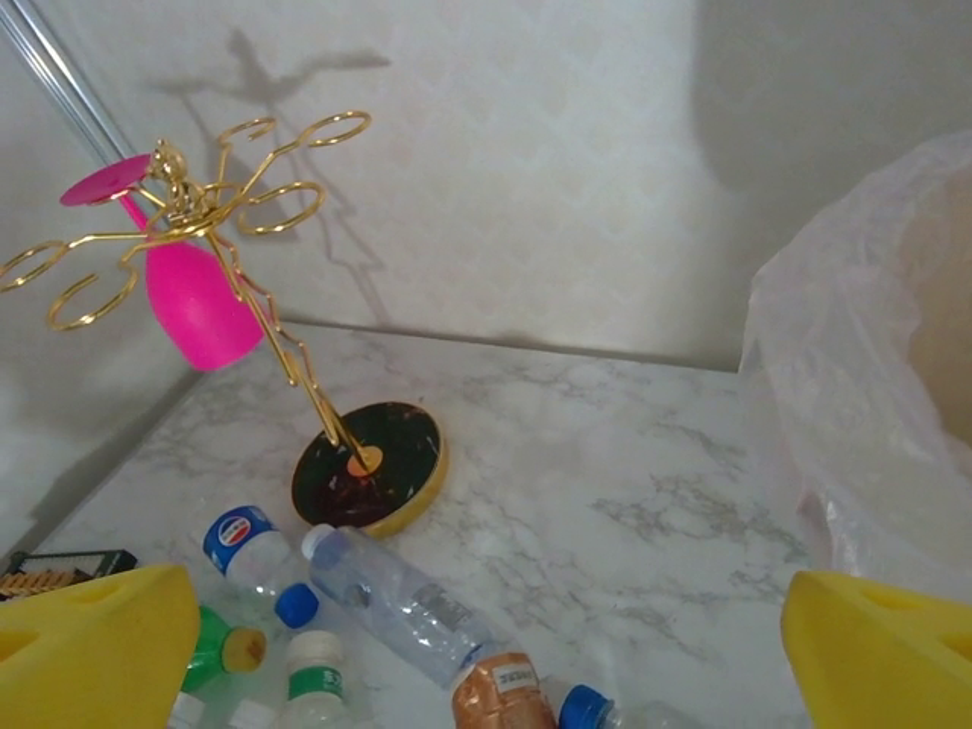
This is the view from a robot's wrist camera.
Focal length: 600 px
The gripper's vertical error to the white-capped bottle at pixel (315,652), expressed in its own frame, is 28.4cm down.
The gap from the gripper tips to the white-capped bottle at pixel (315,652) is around 38.4cm.
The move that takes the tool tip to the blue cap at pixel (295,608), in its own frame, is 15.1cm left, 28.8cm down and 27.0cm forward.
